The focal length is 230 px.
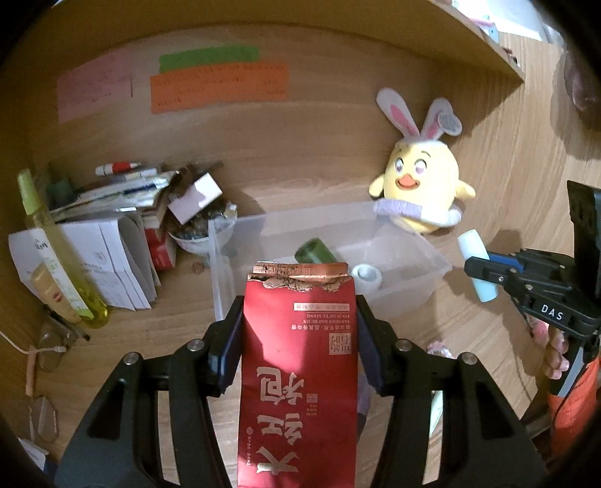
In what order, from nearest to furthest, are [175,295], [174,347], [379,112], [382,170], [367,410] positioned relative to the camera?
[367,410] → [174,347] → [175,295] → [379,112] → [382,170]

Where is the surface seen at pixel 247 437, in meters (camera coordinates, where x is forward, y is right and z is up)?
(0.074, -0.024, -0.088)

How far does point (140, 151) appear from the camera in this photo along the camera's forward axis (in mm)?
268

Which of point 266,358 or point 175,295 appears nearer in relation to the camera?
point 266,358

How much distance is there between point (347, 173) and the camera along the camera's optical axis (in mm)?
430

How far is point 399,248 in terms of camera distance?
1.048ft

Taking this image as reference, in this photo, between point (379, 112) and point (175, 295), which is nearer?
point (175, 295)

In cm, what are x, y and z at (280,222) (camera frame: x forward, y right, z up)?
(30.2, -2.7, 2.6)

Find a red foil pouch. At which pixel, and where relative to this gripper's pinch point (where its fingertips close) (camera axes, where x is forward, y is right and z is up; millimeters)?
(298, 361), offset (-38, 0, -18)

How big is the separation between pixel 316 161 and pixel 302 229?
0.477 feet

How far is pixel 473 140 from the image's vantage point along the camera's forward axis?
30.9 cm

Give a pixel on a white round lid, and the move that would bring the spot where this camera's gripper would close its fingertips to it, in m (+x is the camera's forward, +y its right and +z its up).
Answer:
[366,273], offset (0.155, 0.085, -0.004)

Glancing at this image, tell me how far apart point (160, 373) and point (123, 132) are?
1.138ft

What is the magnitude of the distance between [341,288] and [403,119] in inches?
15.30

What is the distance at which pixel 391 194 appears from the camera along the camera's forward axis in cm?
39.1

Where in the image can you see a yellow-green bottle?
(57, 252)

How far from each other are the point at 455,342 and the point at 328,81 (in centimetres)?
42.6

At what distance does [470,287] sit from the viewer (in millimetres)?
298

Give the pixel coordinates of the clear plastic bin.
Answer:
(409,291)

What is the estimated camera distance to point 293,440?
7.5 centimetres

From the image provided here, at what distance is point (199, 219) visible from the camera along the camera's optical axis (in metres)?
0.293
